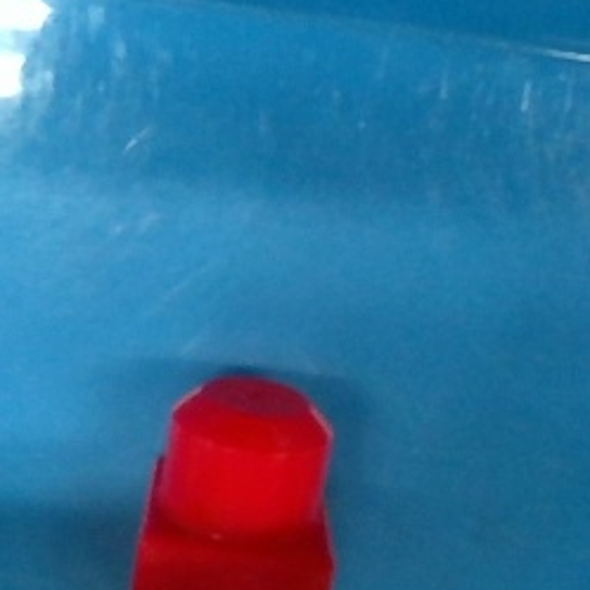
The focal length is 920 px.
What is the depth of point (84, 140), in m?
0.157
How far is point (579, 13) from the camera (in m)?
0.139
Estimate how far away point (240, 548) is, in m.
0.148
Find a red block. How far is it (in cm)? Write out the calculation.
Position in the image: (228, 569)
Opposite edges: (135, 548), (332, 575)
Size in the image = sqrt((332 - 135)**2 + (575 - 548)**2) = 199 px
True size ~ 3.2 cm
Distance = focal length * true size / size in the image = 920 * 3.2 / 199 = 14.8 cm
